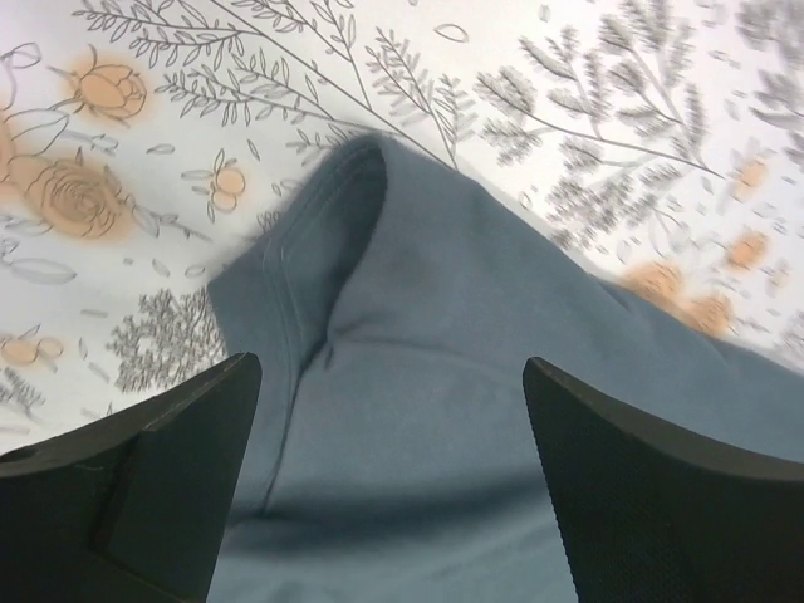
Can you confirm the jaws are lined up with the fabric near (395, 304) to within 1 centimetre?
No.
What is the depth gap between the gripper fingertips and the fabric near (395, 304), along the approach direction only (cm)? No need to be exact. Tell me briefly.
Around 5 centimetres forward.
